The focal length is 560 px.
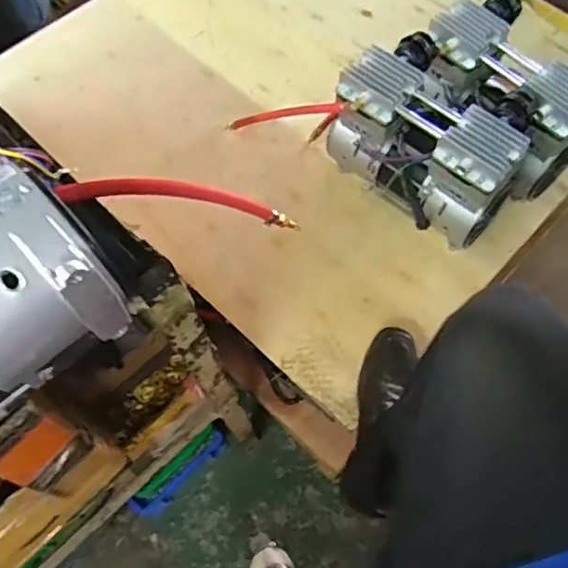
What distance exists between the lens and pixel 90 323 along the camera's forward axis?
414 mm

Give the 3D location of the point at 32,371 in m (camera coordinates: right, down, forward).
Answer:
(-0.181, 0.064, 0.420)

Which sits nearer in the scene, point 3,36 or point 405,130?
point 405,130

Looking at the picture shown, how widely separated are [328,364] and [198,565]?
510mm

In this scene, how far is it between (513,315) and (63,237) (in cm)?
30.7

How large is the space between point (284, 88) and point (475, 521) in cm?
89.8

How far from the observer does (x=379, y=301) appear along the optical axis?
917 mm

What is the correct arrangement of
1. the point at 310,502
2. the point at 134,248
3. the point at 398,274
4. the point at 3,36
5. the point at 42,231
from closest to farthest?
the point at 42,231 → the point at 134,248 → the point at 398,274 → the point at 310,502 → the point at 3,36

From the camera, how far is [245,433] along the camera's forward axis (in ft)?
3.243

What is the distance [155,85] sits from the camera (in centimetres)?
109.9

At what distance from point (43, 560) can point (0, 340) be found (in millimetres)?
542

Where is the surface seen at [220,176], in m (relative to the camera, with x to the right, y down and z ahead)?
(-0.115, -0.200, 1.061)

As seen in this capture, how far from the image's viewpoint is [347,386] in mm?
848

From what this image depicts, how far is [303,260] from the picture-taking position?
929 mm

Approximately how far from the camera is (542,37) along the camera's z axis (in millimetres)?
1126

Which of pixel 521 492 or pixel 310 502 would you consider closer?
pixel 521 492

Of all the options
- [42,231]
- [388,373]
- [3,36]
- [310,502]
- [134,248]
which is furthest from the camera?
[3,36]

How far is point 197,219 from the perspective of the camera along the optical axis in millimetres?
964

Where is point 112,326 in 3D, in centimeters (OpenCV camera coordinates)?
(-12.8, 3.3, 43.3)

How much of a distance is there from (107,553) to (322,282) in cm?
66.4

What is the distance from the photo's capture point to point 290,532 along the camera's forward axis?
1.063 metres

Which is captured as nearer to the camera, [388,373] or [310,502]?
[388,373]

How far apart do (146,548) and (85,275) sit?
0.870 meters
